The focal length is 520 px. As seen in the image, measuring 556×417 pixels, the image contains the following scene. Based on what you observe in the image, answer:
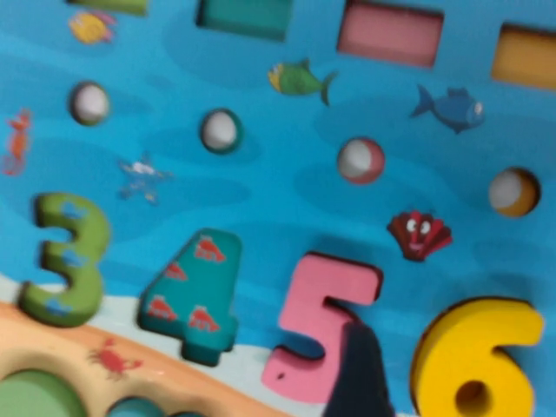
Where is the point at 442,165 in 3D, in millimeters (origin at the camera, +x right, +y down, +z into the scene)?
(46, -13, 142)

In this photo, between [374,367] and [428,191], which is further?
[428,191]

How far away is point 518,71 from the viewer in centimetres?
13.8

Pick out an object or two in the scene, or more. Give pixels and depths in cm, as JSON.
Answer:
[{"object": "blue board", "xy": [261, 174], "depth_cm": 15.0}]

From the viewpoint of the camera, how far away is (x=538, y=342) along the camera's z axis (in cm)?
14.1

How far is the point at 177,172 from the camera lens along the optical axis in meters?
0.154

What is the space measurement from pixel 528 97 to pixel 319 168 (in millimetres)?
57

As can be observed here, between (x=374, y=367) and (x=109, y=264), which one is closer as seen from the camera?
(x=374, y=367)

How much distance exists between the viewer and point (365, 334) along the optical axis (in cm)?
10.5

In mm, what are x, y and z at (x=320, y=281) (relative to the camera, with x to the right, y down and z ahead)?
(14, 19, 145)

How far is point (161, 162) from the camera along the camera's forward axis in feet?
0.507

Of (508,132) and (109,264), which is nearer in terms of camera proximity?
(508,132)

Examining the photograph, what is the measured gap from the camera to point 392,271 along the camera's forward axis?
147 millimetres

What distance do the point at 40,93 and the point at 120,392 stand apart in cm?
9.4

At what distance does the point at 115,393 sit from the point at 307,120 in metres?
0.102

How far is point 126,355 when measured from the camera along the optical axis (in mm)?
162

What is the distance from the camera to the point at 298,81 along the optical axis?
146 mm

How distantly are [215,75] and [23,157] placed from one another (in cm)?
6.5
